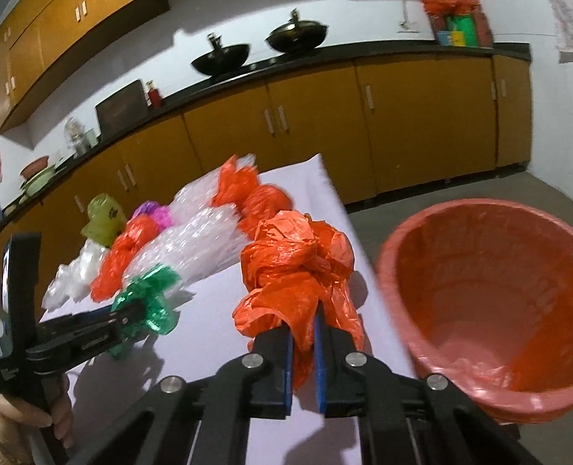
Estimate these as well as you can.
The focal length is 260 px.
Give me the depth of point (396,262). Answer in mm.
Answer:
It's roughly 231 millimeters from the lens.
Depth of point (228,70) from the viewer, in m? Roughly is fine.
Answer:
It's roughly 1.12 meters from the lens.
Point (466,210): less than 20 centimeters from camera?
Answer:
No
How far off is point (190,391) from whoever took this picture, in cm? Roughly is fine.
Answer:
6 centimeters or so.
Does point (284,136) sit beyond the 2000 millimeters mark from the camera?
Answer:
No
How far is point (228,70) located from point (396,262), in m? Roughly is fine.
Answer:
I'd say 1.29 meters.
